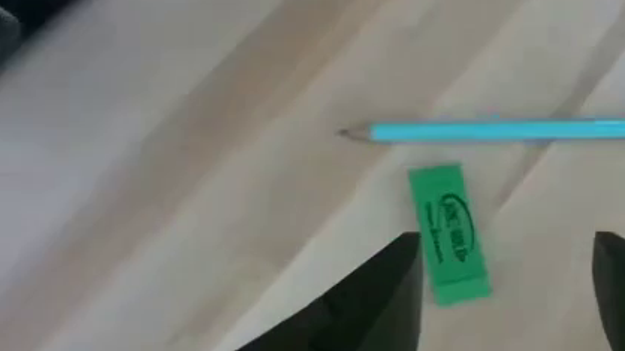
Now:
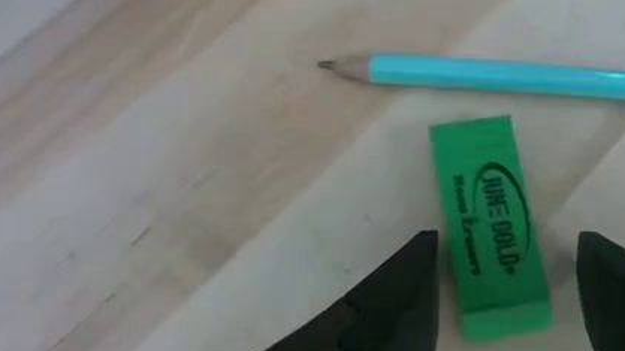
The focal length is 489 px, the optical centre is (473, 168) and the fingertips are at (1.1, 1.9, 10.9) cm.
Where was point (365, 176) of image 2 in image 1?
[371, 202]
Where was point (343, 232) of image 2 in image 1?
[359, 239]
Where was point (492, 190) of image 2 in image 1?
[449, 210]
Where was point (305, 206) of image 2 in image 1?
[335, 224]
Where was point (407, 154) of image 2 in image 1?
[396, 188]
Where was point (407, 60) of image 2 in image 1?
[394, 126]
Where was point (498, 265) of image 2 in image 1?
[454, 256]
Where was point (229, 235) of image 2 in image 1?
[290, 246]
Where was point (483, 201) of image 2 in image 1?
[443, 217]
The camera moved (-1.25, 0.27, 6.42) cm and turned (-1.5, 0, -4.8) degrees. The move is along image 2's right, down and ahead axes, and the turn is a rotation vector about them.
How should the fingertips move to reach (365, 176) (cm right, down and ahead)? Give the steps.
Same point in image 1: (371, 202)
Lens distortion: small
With the camera's turn undone = (371, 202) rotated by (1.5, 0, 4.8) degrees = (369, 181)
Parallax in y = 181 - 176 = 5 px, too small to triangulate
Estimated depth ≈ 11.1 cm
Right of the camera = (x - centre x) · depth / focal length = (365 - 473) · 11.1 / 489 = -2.5 cm
Down from the camera = (y - centre y) · depth / focal length = (176 - 168) · 11.1 / 489 = 0.2 cm
Offset = (right, down, depth) - fingertips = (-2.5, 0.2, 11.1) - (1.1, 1.9, 10.9) = (-3.6, -1.7, 0.2) cm
Between the fingers? maybe
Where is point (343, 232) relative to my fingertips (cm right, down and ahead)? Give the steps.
Same point in image 1: (359, 239)
Lens distortion: small
With the camera's turn undone = (359, 239) rotated by (1.5, 0, 4.8) degrees = (354, 216)
Parallax in y = 216 - 232 = -16 px
Pixels from centre = 216 - 168 = 48 px
Depth = (focal length · move down - pixels from centre · move ahead) / parallax = (489 · 0.27 - 48 · 6.42) / (-16) = (132.03 - 308.16) / (-16) = -176.13 / (-16) = 11.0 cm
Right of the camera = (x - centre x) · depth / focal length = (343 - 473) · 11.0 / 489 = -2.9 cm
Down from the camera = (y - centre y) · depth / focal length = (232 - 168) · 11.0 / 489 = 1.4 cm
Offset = (right, down, depth) - fingertips = (-2.9, 1.4, 11.0) - (1.1, 1.9, 10.9) = (-4.0, -0.5, 0.1) cm
Between the fingers? maybe
